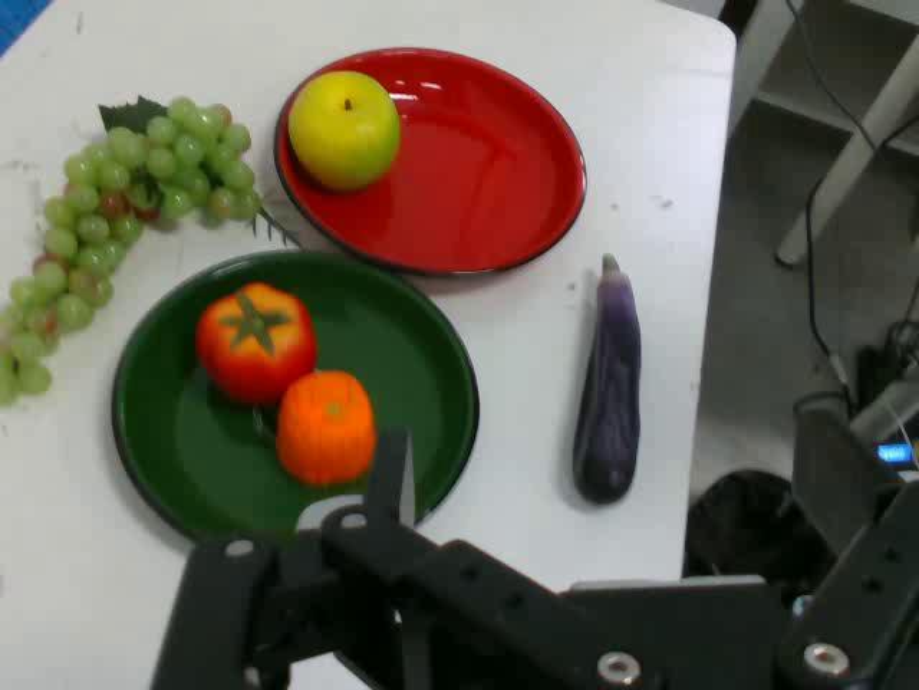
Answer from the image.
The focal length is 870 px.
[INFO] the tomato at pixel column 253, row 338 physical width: 7cm.
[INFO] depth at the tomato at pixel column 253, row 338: 52cm.
